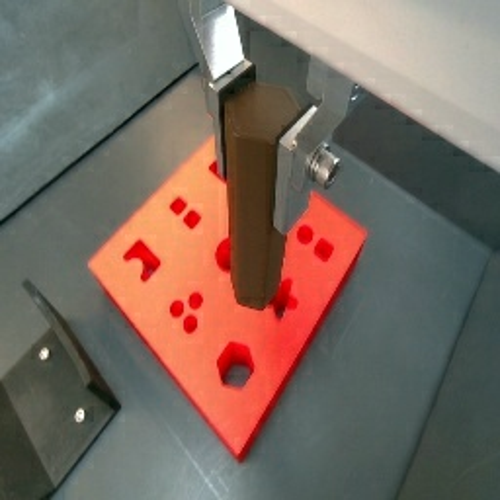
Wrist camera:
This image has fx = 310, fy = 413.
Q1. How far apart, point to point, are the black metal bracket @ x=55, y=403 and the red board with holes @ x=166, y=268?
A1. 6.2 in

